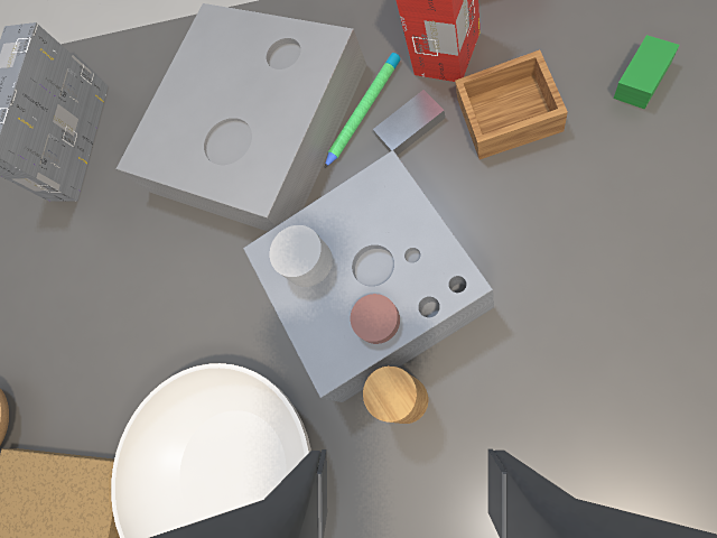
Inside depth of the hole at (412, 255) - 0.3 inches
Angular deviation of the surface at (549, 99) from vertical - 6 deg
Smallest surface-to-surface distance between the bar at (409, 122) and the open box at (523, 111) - 0.6 inches
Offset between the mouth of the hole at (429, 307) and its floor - 0.7 inches
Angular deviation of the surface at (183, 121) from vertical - 90 deg
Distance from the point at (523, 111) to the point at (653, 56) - 4.4 inches
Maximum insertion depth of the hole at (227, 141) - 0.2 inches
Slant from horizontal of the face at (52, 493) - 0 deg
